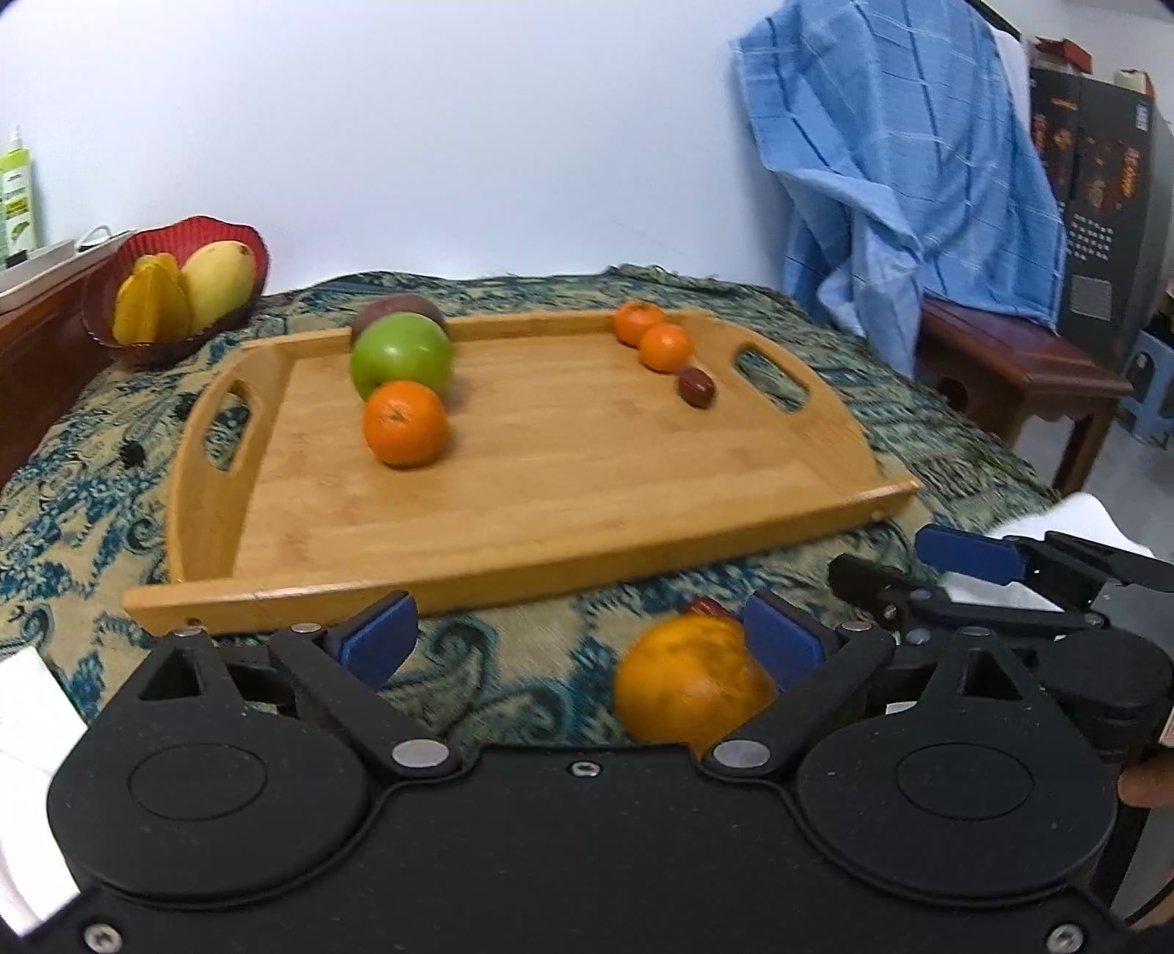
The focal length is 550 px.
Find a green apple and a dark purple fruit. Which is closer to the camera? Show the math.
Green apple: at (405, 346), depth ~ 27.2 cm
Dark purple fruit: at (695, 385), depth ~ 33.0 cm
Compare the depths: 27.2 < 33.0
Closer: green apple
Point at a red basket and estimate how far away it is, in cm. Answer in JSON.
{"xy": [185, 236], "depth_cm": 46.6}
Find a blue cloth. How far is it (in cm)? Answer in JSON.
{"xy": [890, 133], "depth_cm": 57.2}
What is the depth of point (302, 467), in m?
0.257
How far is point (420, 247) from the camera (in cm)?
67.5
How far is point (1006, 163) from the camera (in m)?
0.690
